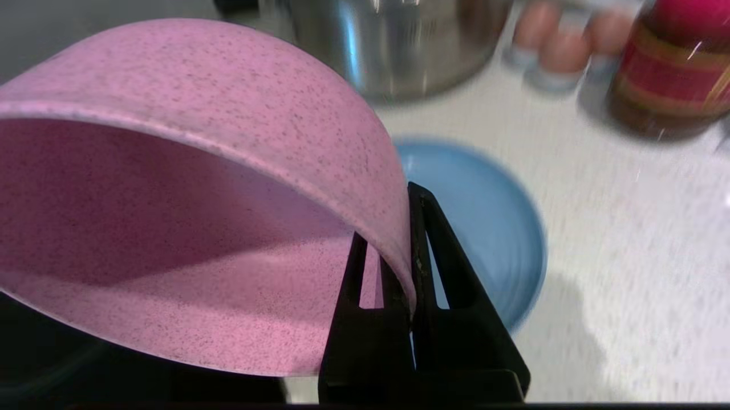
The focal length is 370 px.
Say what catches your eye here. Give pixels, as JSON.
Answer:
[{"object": "dark sauce jar", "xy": [673, 62]}, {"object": "steel pot", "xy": [394, 40]}, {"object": "pink bowl", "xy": [189, 188]}, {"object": "light-blue plate", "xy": [485, 228]}]

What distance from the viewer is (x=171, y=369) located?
0.27 meters

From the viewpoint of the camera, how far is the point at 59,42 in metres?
0.46

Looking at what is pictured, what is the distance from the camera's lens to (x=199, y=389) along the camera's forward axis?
0.847ft
